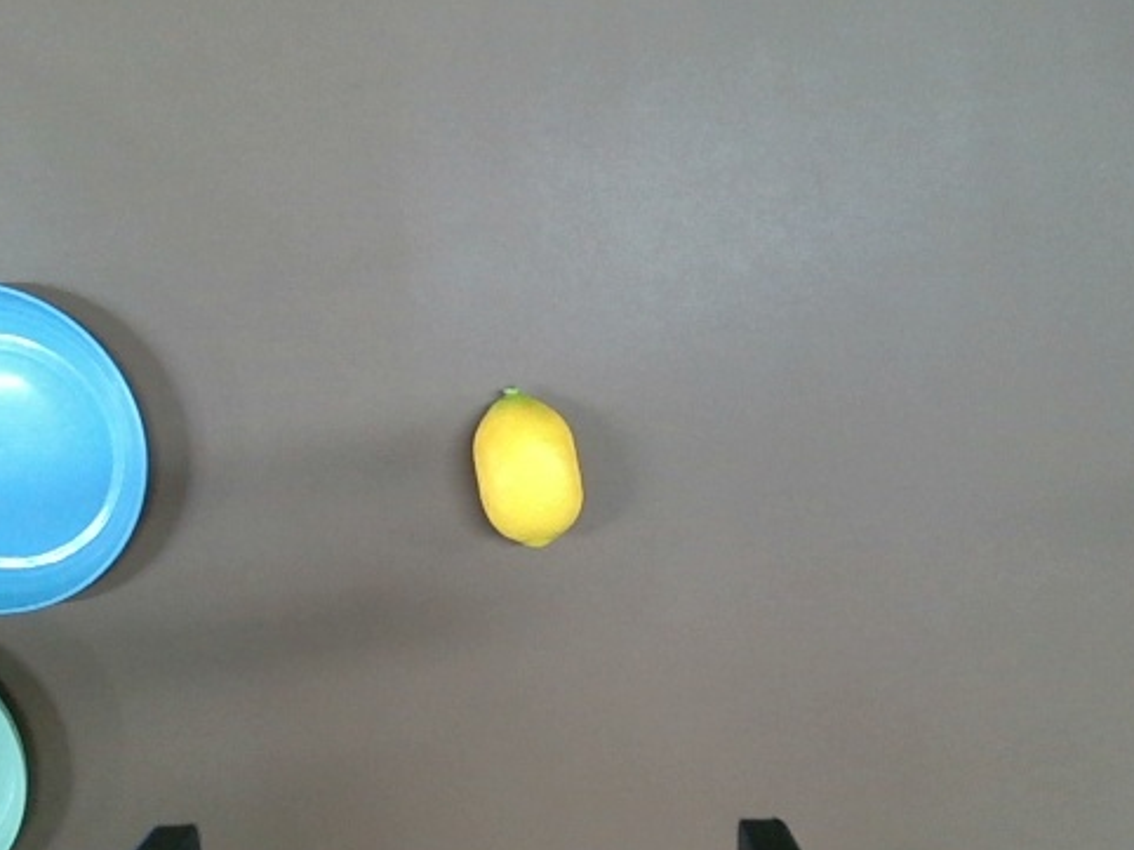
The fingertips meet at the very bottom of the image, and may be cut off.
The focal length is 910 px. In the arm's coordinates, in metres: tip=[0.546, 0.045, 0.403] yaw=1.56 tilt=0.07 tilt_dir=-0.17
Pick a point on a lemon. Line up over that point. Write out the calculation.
Lemon: pixel (530, 481)
Going straight down, the gripper lands at: (513, 494)
Offset right in the picture ≈ 0.009 m
Offset up in the picture ≈ 0.007 m
Picture right, in the arm's axes = (cos(yaw), sin(yaw)) = (cos(1.56), sin(1.56)) = (0.011, 1.000)
Picture up, in the arm's axes = (-sin(yaw), cos(yaw)) = (-1.000, 0.011)
Move = offset right × picture right + offset up × picture up = 0.009 × (0.011, 1.000) + 0.007 × (-1.000, 0.011) = (-0.007, 0.009) m
New position = tip + move = (0.546, 0.045) + (-0.007, 0.009) = (0.539, 0.054) m
Distance to move = √((-0.007)² + 0.009²) = 0.011 m
Lined up before moving (within 0.02 m)? 0.011 < 0.02, so yes
